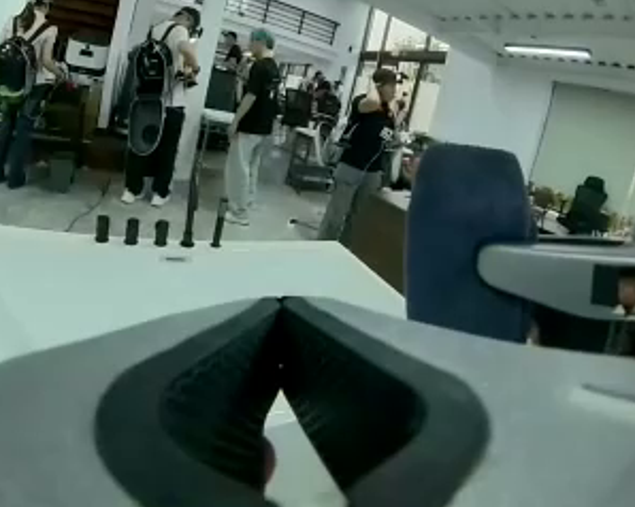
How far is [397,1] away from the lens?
340.7 cm

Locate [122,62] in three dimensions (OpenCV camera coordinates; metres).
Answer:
(-2.195, -1.995, 2.736)

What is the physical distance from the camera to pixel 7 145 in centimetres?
182.8

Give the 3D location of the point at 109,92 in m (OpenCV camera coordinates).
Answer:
(-2.200, -1.560, 2.656)

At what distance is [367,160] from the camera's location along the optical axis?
2159 millimetres

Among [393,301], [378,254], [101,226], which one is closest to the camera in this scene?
[101,226]

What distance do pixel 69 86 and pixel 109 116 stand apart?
0.96m

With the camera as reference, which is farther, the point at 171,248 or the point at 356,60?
the point at 356,60

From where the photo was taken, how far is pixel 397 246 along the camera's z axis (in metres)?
1.64

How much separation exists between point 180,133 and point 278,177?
6.353 feet

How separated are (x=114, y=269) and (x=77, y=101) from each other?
7.008 feet

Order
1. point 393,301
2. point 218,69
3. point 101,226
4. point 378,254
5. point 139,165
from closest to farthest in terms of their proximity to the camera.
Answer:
point 101,226 < point 393,301 < point 378,254 < point 139,165 < point 218,69

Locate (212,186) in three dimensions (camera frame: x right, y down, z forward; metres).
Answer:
(-1.146, -0.691, 3.333)

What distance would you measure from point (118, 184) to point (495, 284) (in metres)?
3.23

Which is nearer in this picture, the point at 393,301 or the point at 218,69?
the point at 393,301

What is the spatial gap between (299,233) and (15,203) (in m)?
2.34

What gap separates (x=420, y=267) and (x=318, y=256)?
3.856 feet

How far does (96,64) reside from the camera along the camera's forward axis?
284.5 cm

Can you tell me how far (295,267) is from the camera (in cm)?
125.0

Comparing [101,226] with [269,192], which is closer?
[101,226]

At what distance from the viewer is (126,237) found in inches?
39.10

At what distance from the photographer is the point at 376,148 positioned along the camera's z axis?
2.12 m

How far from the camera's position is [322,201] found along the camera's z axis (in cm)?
388.2
